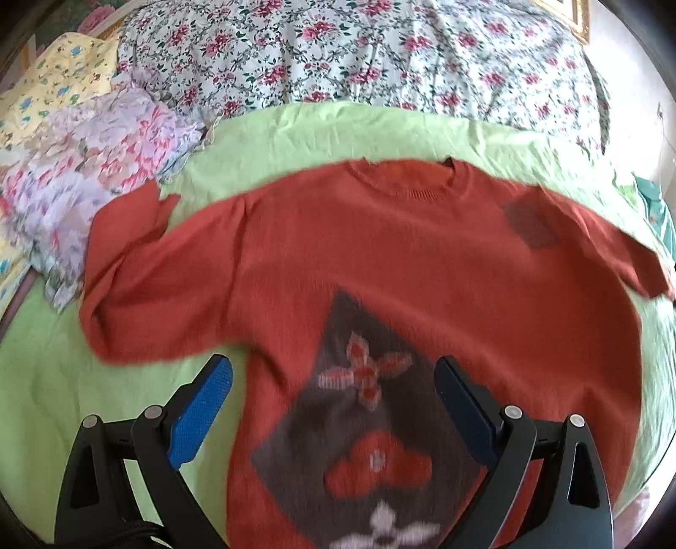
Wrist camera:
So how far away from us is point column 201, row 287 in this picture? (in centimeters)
approx. 22.0 cm

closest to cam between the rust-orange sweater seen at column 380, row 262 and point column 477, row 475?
point column 477, row 475

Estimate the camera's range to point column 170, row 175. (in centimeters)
approx. 34.3 cm

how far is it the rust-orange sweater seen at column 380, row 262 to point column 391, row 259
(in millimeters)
approx. 11 mm

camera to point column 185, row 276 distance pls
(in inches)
approx. 9.3 in

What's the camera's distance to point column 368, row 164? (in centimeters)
approx. 32.5 cm

